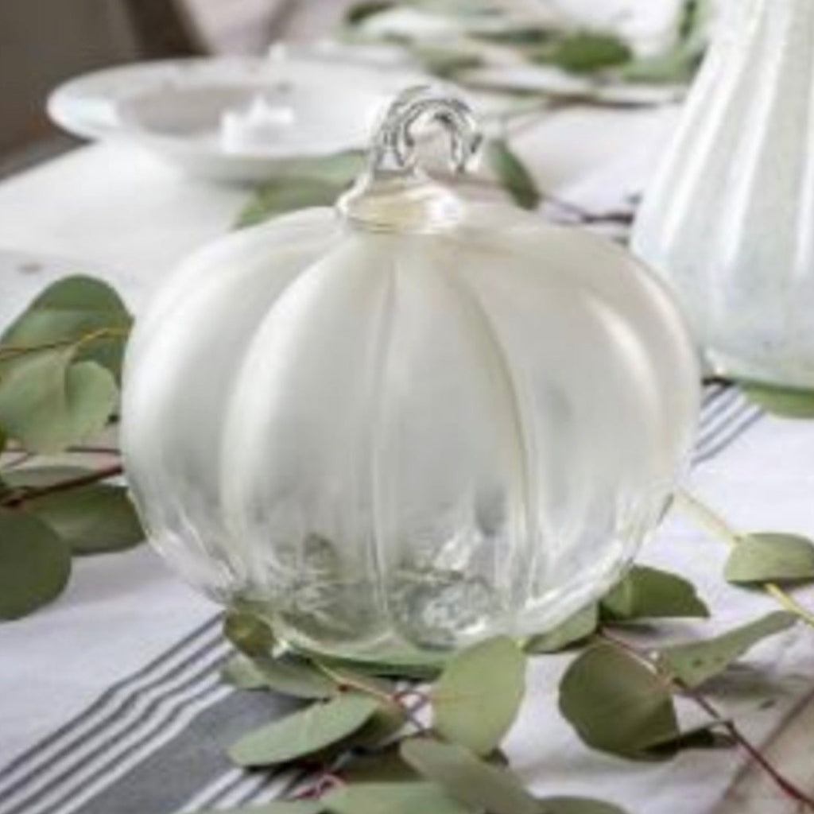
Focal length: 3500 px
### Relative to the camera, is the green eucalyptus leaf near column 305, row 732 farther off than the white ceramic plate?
No

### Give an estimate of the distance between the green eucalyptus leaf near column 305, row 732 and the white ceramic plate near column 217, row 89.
79.6 centimeters

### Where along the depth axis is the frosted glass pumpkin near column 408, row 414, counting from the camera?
96.3 centimeters

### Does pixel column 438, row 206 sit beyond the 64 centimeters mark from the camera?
Yes

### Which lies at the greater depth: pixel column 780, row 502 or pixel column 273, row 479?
Pixel column 780, row 502

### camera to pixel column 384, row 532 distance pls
97.5 centimeters

